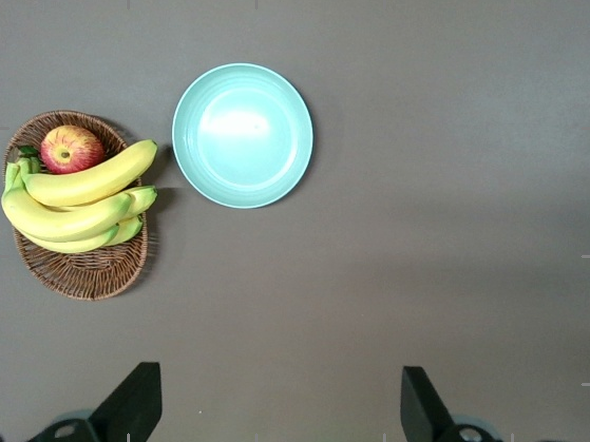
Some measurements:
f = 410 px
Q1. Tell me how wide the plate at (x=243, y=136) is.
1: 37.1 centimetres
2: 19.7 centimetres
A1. 2: 19.7 centimetres

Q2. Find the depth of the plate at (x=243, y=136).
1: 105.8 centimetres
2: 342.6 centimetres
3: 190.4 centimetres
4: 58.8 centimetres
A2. 4: 58.8 centimetres

